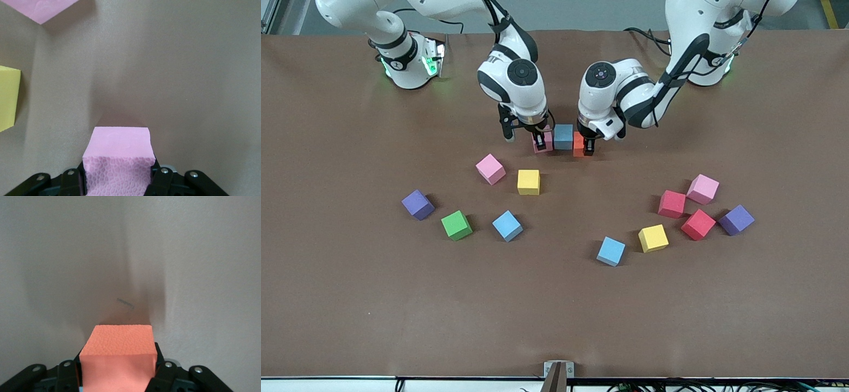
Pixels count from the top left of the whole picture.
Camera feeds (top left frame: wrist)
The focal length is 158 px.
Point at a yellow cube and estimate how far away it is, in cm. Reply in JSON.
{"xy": [7, 98], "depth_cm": 15.1}
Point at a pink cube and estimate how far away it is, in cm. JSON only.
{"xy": [40, 7], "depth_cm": 13.3}
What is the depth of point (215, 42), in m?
0.17
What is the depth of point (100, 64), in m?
0.17
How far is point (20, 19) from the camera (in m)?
0.15
